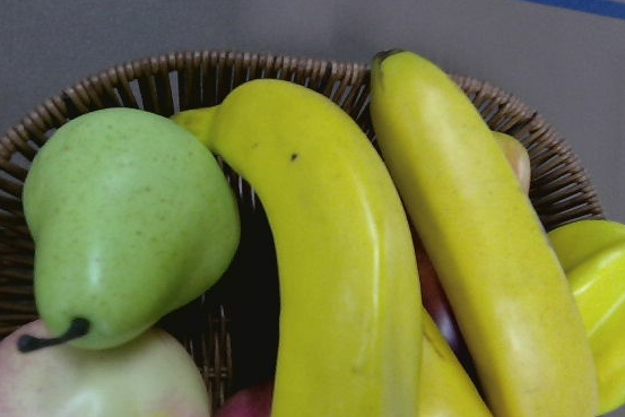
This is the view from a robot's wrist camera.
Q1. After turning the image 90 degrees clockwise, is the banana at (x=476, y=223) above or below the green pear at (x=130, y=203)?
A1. below

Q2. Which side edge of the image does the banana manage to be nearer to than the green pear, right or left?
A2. right

